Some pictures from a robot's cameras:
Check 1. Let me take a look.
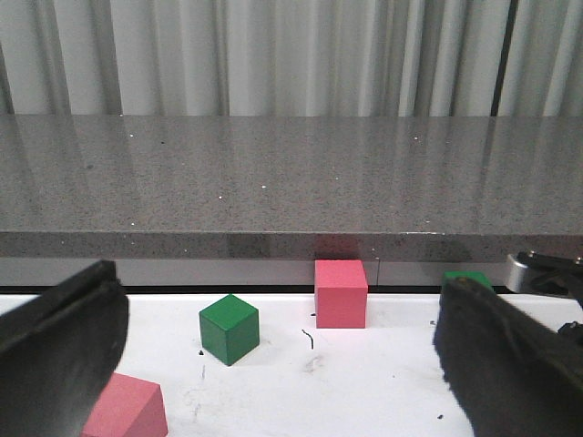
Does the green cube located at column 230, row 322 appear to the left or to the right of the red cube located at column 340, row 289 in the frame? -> left
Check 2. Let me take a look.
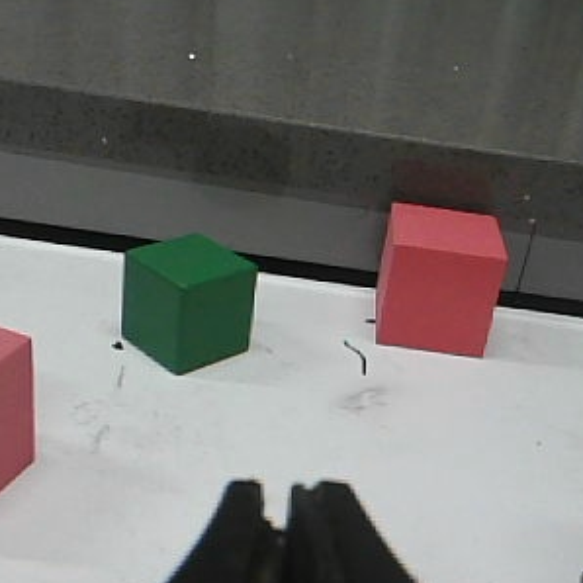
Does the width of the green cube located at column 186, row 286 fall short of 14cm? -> yes
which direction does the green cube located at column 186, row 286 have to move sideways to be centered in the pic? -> right
